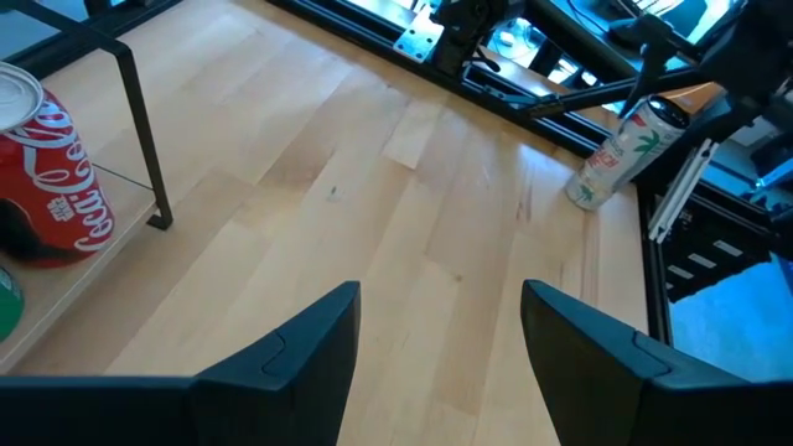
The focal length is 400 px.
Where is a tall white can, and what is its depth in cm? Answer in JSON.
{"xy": [615, 156], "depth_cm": 48.5}
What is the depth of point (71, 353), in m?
0.286
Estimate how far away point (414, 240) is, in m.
0.434
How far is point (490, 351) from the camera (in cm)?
38.9
